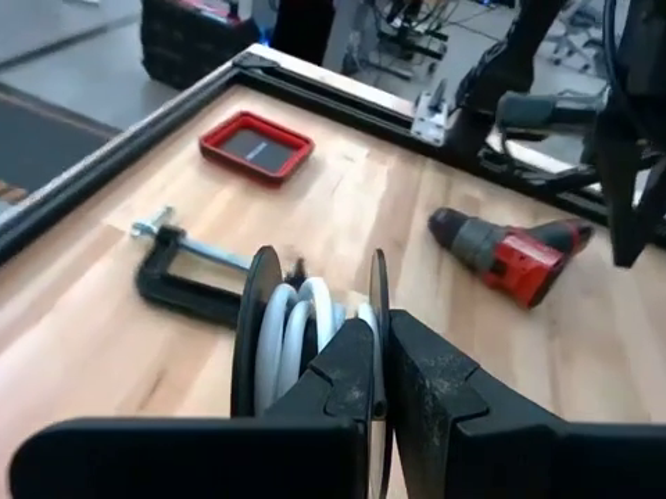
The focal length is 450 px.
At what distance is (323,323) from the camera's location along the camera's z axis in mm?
105

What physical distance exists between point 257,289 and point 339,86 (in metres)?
0.755

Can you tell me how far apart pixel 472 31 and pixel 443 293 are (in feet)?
14.112

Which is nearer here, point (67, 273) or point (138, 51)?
point (67, 273)

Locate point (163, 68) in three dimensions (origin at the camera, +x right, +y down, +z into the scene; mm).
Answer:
(-852, -907, 2241)

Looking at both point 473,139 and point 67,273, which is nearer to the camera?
point 67,273

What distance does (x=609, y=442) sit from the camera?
34 mm

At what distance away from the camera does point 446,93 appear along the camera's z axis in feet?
2.592

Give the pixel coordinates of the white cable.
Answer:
(299, 330)

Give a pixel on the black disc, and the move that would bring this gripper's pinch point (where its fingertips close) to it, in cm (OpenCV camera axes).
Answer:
(255, 333), offset (-2.8, 0.0, -0.3)

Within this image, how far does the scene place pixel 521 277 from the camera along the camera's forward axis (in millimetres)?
471

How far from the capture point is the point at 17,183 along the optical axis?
1.519 meters

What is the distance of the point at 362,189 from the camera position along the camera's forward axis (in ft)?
1.922

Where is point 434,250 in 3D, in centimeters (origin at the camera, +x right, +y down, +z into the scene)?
(12.0, 0.1, 53.2)

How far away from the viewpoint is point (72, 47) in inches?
91.69

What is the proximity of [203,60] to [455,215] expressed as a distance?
6.441 ft

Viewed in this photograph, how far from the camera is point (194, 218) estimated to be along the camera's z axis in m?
0.466

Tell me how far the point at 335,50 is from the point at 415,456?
95.82 inches

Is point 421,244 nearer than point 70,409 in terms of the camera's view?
No
